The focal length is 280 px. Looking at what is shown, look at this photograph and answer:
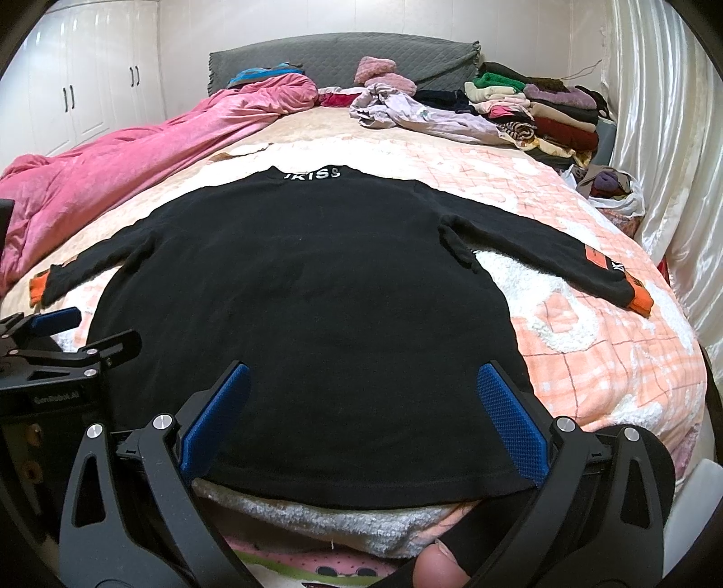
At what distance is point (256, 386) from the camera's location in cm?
17.9

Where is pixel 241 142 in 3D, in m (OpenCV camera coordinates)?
(-0.417, -0.506, 0.808)

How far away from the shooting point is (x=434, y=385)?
18.0 cm

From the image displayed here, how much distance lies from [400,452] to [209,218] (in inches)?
14.11

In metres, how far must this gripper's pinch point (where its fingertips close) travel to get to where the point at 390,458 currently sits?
0.072

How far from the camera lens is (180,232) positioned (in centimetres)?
31.0

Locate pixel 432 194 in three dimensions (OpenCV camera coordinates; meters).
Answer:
(0.111, -0.146, 0.405)

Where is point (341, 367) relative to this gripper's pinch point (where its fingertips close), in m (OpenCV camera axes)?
(-0.015, 0.019, 0.062)

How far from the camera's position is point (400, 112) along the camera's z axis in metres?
0.898

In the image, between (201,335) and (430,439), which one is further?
(201,335)

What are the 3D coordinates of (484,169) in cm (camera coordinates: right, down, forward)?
(28.3, -27.3, 55.6)

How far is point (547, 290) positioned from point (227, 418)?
300 mm

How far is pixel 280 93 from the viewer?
47.50 inches

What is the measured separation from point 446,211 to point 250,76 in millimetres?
2086

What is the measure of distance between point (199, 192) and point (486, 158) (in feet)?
2.241

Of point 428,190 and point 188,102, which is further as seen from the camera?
point 188,102

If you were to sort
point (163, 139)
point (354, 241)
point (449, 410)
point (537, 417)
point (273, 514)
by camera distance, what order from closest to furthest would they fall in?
point (537, 417) → point (273, 514) → point (449, 410) → point (354, 241) → point (163, 139)

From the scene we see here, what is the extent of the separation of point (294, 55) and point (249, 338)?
7.554 ft

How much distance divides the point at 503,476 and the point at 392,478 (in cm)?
7.3

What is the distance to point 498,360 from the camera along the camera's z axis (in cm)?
18.5

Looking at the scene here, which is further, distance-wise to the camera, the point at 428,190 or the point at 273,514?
the point at 428,190

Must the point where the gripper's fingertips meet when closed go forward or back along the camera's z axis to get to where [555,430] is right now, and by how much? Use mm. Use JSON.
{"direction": "back", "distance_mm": 69}

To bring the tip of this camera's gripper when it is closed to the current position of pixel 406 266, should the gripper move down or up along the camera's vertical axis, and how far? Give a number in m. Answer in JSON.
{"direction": "up", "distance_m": 0.058}

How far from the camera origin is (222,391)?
0.087 meters

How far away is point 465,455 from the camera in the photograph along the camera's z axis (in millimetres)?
146

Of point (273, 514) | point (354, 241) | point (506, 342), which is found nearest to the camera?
point (273, 514)

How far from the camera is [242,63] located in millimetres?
1545
